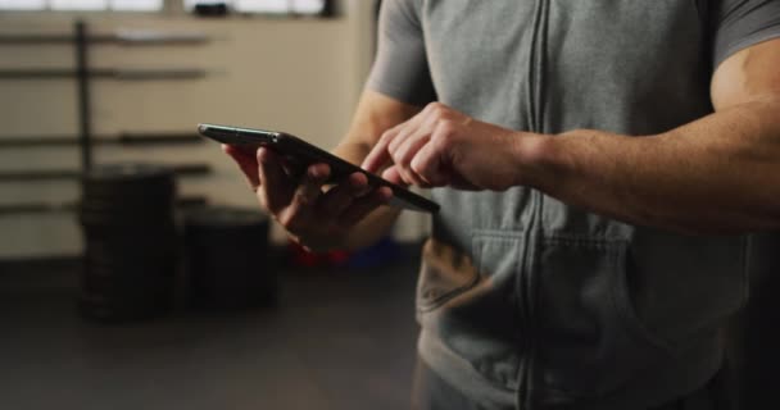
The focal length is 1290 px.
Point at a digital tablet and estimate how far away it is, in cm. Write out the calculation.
Position in the image: (308, 158)
Opposite edges: (200, 124), (436, 206)
Apparent span = √((436 - 200)² + (206 - 124)²) = 250 px
Physical span ≈ 24.8 cm
Distance = focal length · physical span / apparent span = 1290 · 24.8 / 250 = 128.0 cm
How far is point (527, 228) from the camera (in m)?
1.390
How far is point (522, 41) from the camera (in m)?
1.387
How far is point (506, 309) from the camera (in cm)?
141.5
